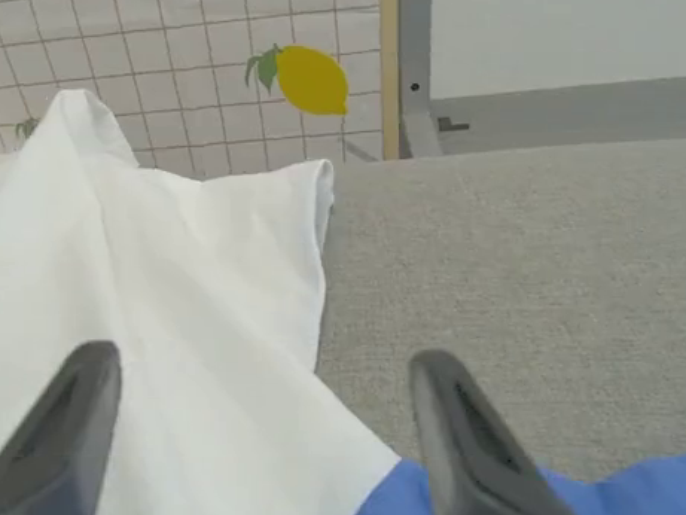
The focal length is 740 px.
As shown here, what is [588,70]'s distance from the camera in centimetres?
103.4

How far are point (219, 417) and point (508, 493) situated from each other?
0.558 feet

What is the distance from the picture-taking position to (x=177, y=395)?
244mm

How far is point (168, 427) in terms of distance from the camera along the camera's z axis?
22.9cm

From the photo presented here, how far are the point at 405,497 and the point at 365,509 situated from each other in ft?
0.04

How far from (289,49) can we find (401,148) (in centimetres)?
22.2

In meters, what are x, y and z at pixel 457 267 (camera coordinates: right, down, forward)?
(0.047, 0.005, 0.321)

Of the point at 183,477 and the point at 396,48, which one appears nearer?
the point at 183,477

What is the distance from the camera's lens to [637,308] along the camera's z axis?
29.4 cm

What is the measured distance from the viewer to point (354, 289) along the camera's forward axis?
308 millimetres

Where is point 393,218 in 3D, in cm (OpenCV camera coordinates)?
(2.3, -1.8, 35.8)

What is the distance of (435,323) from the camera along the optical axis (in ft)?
0.94

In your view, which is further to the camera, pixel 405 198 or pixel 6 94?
pixel 6 94

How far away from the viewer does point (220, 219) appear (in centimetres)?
33.9

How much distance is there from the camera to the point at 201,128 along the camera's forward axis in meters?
0.92

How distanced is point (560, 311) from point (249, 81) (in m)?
0.66

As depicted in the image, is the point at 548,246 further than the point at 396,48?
No

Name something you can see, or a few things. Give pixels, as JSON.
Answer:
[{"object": "garment", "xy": [0, 405]}]
